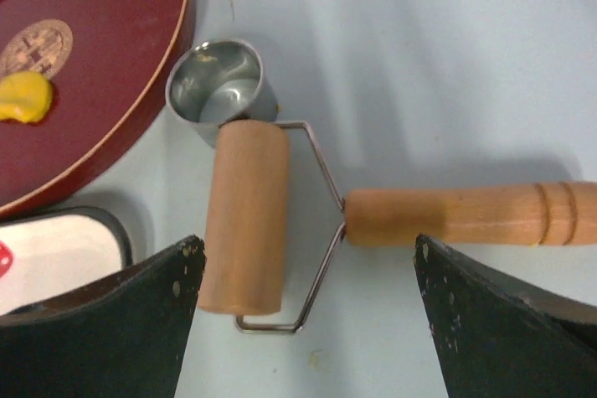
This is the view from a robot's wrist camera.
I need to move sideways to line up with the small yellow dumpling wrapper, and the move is 9 inches to the left.
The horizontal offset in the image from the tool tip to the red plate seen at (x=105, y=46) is 6 inches to the left.
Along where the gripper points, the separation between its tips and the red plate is 8 inches.
